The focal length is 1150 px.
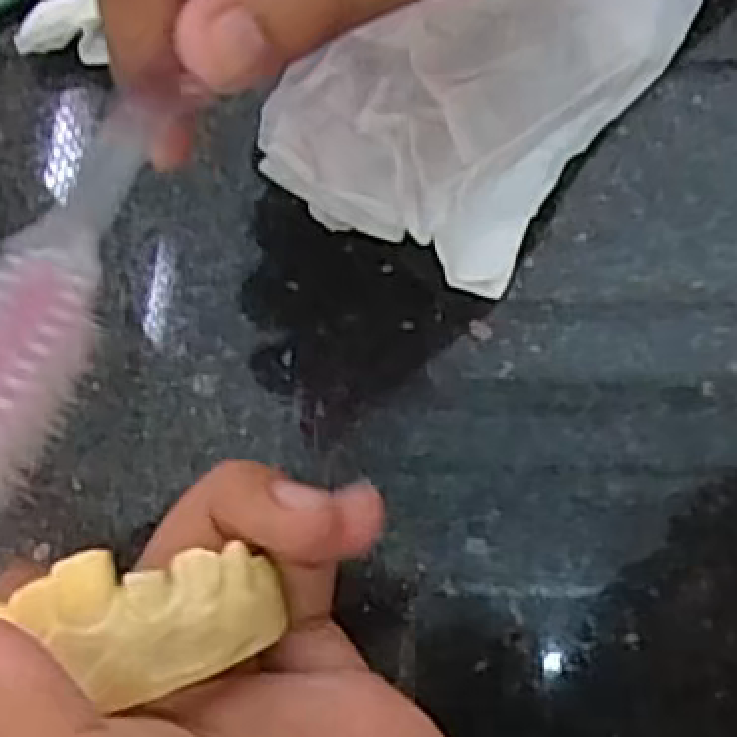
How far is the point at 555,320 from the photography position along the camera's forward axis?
0.251 metres

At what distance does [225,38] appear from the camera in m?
0.182

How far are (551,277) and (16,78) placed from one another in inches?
5.67

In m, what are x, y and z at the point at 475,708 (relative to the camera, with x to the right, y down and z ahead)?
(0.021, 0.064, 0.223)

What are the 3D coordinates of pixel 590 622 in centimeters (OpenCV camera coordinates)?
(4.4, 4.9, 22.7)

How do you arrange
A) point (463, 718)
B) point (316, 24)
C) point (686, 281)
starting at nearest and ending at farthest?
point (316, 24)
point (463, 718)
point (686, 281)

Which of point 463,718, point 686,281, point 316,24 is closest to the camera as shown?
point 316,24

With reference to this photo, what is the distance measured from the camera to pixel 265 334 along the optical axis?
0.843 feet

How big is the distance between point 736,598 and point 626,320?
0.063m

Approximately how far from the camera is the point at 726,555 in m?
0.230

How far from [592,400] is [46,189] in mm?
138

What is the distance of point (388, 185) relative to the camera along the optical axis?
26.6 cm

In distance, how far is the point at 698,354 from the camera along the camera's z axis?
0.808 feet

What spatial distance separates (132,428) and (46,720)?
0.361 ft

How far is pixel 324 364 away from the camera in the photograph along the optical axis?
0.254m

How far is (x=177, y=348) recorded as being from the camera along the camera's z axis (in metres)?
0.258

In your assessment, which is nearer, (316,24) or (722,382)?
(316,24)

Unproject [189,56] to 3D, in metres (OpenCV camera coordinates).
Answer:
(-0.028, -0.050, 0.181)

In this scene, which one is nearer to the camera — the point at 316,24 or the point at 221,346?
the point at 316,24

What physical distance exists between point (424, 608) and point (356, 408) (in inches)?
1.77

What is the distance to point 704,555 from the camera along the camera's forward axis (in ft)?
0.754
